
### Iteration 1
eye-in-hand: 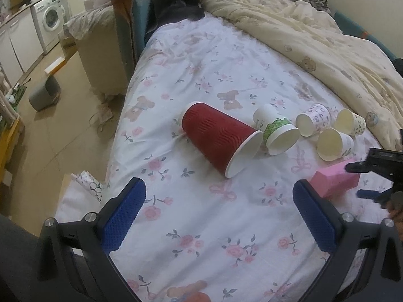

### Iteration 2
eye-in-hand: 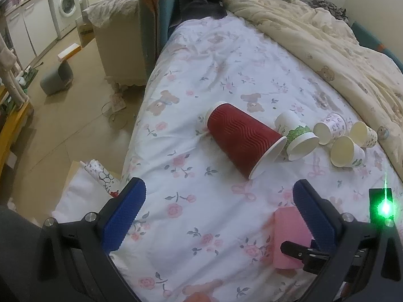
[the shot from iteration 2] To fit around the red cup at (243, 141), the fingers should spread 7.4 centimeters.
